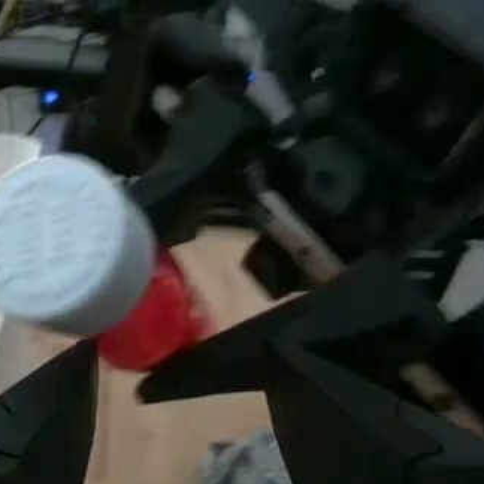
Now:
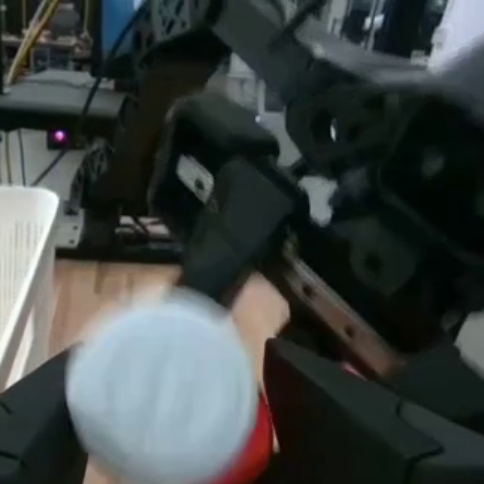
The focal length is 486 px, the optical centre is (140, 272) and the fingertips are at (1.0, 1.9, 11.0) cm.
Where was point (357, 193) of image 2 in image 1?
[320, 115]
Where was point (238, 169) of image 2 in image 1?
[200, 85]
